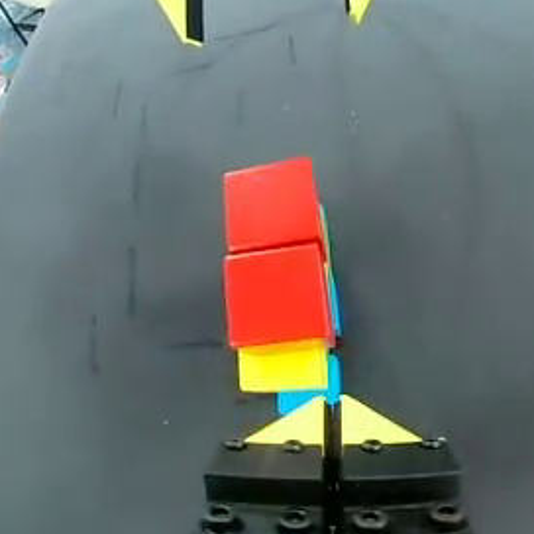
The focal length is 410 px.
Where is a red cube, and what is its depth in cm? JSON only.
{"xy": [275, 285], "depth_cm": 12.5}
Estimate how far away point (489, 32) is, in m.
0.32
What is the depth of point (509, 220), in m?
0.25
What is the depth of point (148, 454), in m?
0.21
